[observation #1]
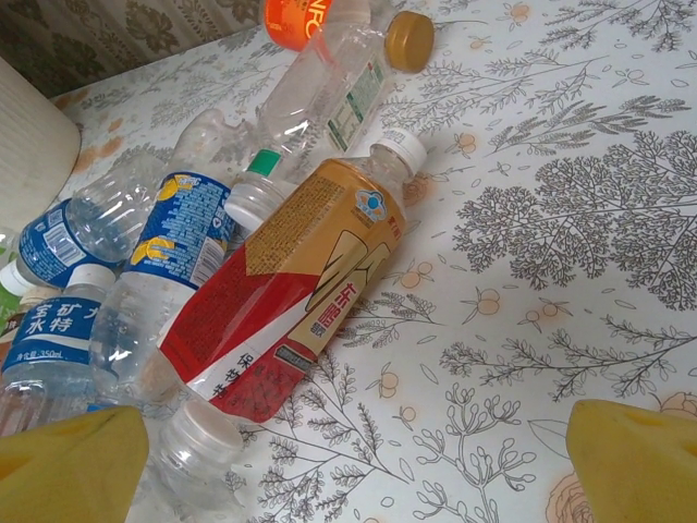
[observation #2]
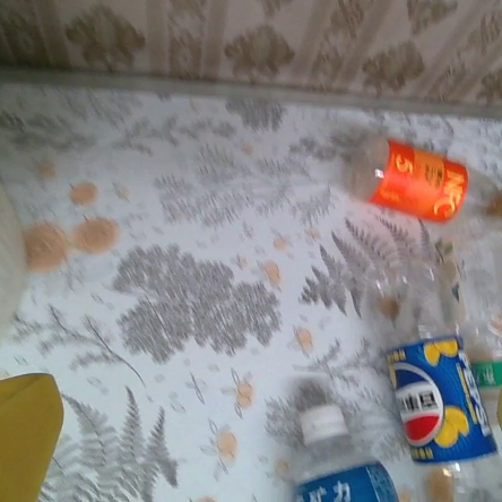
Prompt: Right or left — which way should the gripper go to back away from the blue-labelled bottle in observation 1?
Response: right

